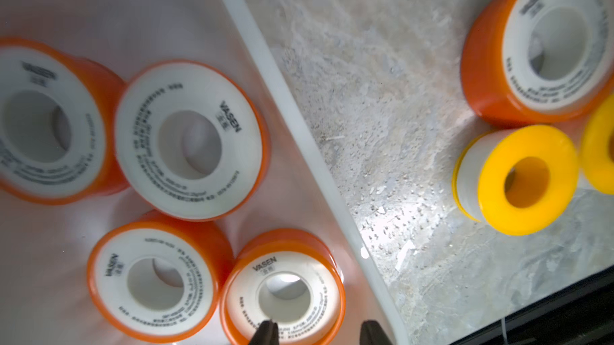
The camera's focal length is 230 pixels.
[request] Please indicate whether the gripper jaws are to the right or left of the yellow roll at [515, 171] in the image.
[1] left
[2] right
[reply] 1
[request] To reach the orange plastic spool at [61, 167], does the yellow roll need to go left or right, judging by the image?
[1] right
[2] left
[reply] 2
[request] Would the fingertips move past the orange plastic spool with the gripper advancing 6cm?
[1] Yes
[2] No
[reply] 1
